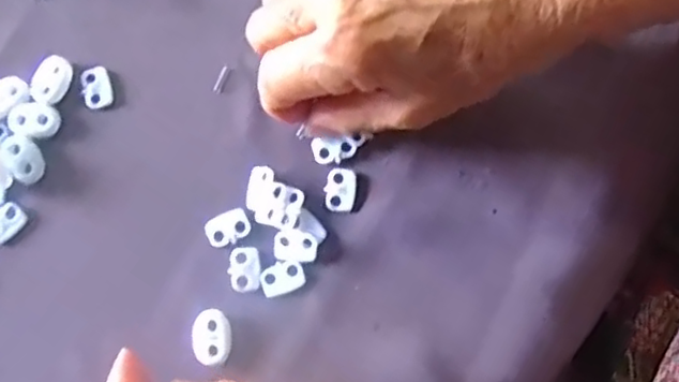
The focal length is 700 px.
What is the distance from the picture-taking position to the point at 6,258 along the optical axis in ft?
1.010

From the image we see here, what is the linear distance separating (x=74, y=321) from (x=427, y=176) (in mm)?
166

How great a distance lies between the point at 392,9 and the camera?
9.41 inches

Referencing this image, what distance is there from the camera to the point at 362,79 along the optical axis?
0.245m

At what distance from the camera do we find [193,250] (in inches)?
11.99

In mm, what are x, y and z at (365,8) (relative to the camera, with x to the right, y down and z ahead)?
(9, -63, 240)

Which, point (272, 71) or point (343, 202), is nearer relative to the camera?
point (272, 71)

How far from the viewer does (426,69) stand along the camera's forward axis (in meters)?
0.243

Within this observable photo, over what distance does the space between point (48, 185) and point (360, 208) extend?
0.458ft

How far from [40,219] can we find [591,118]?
0.810 ft

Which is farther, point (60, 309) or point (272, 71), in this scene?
point (60, 309)

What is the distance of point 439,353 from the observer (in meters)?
0.292

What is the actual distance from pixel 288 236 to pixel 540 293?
0.110 m

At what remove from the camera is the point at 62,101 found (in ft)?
1.037

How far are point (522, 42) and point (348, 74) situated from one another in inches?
2.42

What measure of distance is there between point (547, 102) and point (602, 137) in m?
0.028

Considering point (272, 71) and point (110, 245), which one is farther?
point (110, 245)

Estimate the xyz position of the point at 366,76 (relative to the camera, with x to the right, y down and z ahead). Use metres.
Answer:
(0.010, -0.040, 0.243)

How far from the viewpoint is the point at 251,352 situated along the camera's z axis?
295 mm

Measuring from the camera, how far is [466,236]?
29.9cm

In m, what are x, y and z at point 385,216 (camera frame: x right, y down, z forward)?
(0.020, 0.011, 0.304)
